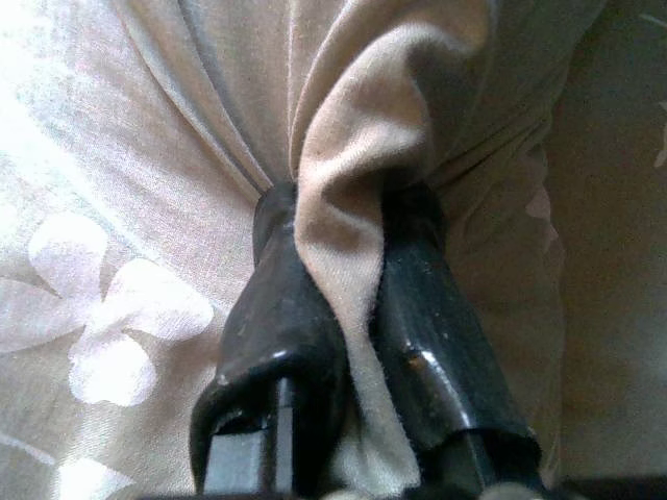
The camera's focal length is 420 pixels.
**Depth of pixel column 202, row 256 from the viewer?
a. 0.163 m
b. 0.092 m
c. 0.052 m**
b. 0.092 m

**What's the depth to pixel column 121, row 61?
a. 0.090 m
b. 0.182 m
c. 0.128 m**
a. 0.090 m

**depth check: pixel column 332, row 452 vs pixel column 208, row 174, which is farther
a. pixel column 332, row 452
b. pixel column 208, row 174**
b. pixel column 208, row 174

**Tell me if pixel column 245, row 29 is nearer to the camera than 0.1 m.
a. No
b. Yes**
b. Yes

**How far into the scene is pixel column 106, row 147, counting from the camera?
a. 0.064 m
b. 0.091 m**
b. 0.091 m

